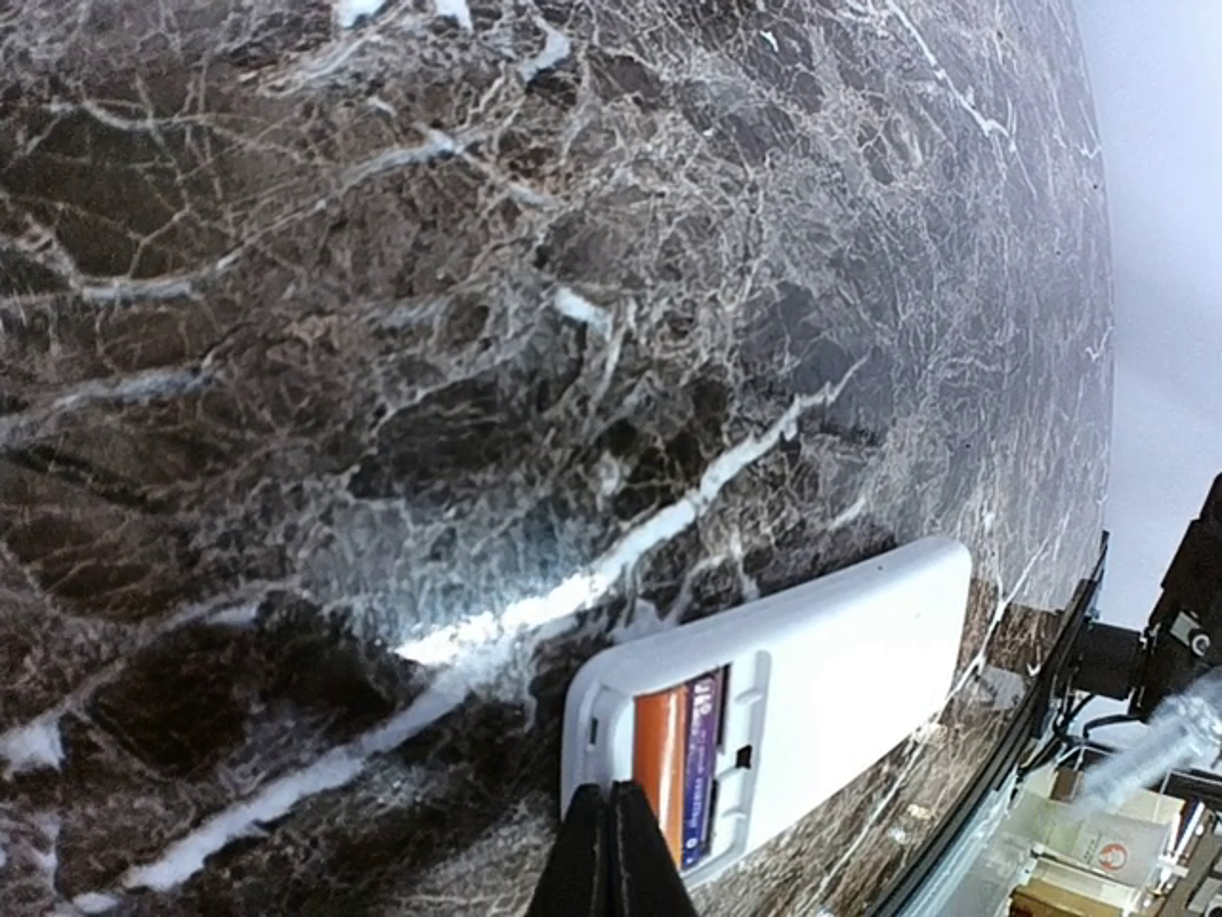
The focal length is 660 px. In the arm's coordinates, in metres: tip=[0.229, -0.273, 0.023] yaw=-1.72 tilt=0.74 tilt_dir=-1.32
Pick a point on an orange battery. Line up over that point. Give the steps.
Orange battery: at (659, 744)
Where the gripper would land: (558, 771)
Gap right in the picture ~ 0.008 m
Gap up in the picture ~ 0.010 m
Picture right, in the arm's axes = (cos(yaw), sin(yaw)) = (cos(-1.72), sin(-1.72)) = (-0.149, -0.989)
Picture up, in the arm's axes = (-sin(yaw), cos(yaw)) = (0.989, -0.149)
Move = gap right * picture right + gap up * picture up = 0.008 * (-0.149, -0.989) + 0.010 * (0.989, -0.149) = (0.009, -0.009) m
Target = tip + move = (0.229, -0.273) + (0.009, -0.009) = (0.238, -0.282) m
Distance to move = sqrt(0.009**2 + (-0.009)**2) = 0.013 m
Lined up already (within 0.02 m)? 0.013 < 0.02, so yes
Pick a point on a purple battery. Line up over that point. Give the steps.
Purple battery: at (701, 688)
Where the gripper would land: (558, 771)
Gap right in the picture ~ 0.018 m
Gap up in the picture ~ 0.017 m
Picture right, in the arm's axes = (cos(yaw), sin(yaw)) = (cos(-1.72), sin(-1.72)) = (-0.149, -0.989)
Picture up, in the arm's axes = (-sin(yaw), cos(yaw)) = (0.989, -0.149)
Move = gap right * picture right + gap up * picture up = 0.018 * (-0.149, -0.989) + 0.017 * (0.989, -0.149) = (0.014, -0.020) m
Target = tip + move = (0.229, -0.273) + (0.014, -0.020) = (0.243, -0.293) m
Distance to move = sqrt(0.014**2 + (-0.020)**2) = 0.024 m
Lined up already (within 0.02 m)? 0.024 >= 0.02, so no
